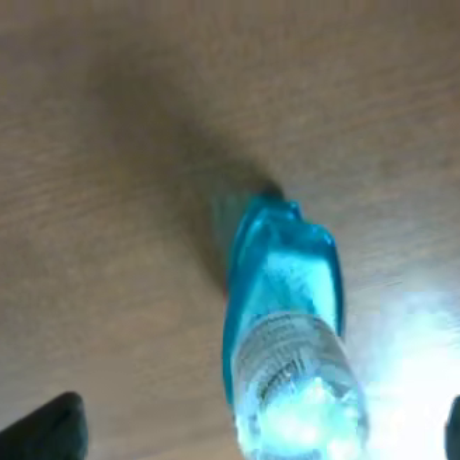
gripper approach distance the blue bottle = 0.3 inches
